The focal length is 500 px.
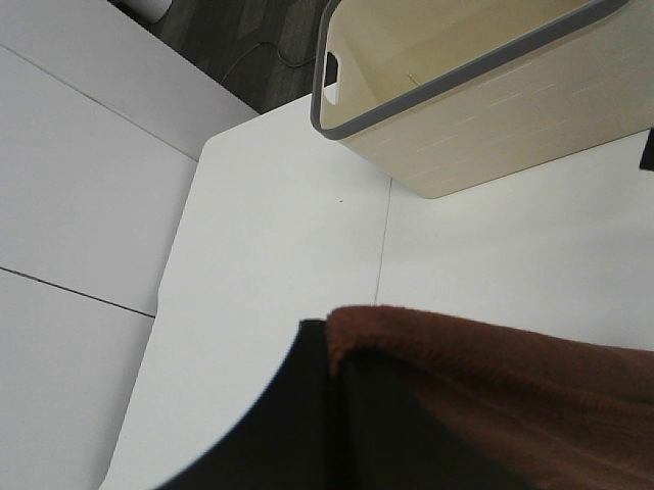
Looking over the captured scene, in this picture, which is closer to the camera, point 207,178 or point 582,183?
point 582,183

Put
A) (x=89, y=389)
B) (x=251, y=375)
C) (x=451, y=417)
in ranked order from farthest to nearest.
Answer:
(x=89, y=389)
(x=251, y=375)
(x=451, y=417)

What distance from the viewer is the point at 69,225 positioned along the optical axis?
105.6cm

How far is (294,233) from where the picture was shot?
89.6 centimetres

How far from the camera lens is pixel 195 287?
1046mm

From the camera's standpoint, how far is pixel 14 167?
0.999 meters

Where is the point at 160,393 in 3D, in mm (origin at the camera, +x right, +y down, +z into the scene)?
(-313, 326, 968)

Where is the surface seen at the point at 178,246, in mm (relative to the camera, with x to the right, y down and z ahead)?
(-340, 55, 1172)

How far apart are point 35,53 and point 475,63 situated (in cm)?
99.8

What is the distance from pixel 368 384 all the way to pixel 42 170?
3.691 feet

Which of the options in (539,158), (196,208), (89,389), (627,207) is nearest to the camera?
(627,207)

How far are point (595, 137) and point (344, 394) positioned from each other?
1.896 ft

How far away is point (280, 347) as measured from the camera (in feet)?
2.619

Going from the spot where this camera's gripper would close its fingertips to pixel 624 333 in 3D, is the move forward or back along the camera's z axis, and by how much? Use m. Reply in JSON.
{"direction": "forward", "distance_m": 0.365}

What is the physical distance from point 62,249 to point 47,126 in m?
0.266

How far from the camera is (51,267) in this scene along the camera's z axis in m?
1.008

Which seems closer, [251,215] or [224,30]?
[251,215]

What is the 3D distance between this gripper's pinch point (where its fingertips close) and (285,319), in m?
0.711

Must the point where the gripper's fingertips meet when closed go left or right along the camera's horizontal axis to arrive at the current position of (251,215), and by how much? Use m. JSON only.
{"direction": "left", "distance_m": 0.148}

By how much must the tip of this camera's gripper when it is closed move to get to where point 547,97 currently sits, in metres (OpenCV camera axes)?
(0.223, -0.158, 0.390)

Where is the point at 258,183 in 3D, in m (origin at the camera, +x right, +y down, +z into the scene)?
(-0.140, -0.082, 1.050)

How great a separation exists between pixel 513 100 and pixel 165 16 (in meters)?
4.873

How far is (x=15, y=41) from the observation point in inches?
41.78

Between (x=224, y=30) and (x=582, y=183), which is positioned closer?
(x=582, y=183)

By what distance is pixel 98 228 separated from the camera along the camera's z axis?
110.2 centimetres

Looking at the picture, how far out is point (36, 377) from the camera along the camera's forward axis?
3.095ft

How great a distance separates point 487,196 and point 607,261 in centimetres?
17.0
